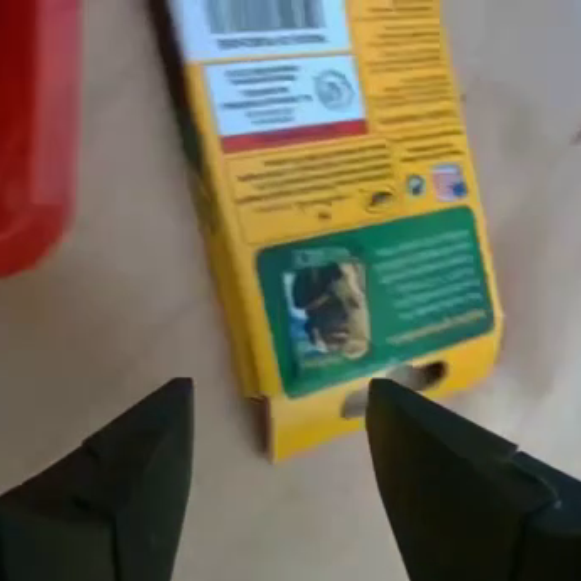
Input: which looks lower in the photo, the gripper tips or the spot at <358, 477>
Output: the spot at <358, 477>
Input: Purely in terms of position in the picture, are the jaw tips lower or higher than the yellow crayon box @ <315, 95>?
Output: lower
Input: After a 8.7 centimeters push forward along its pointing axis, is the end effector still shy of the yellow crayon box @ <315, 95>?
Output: no
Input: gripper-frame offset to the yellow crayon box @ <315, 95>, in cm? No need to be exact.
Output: right 1, up 6, forward 4
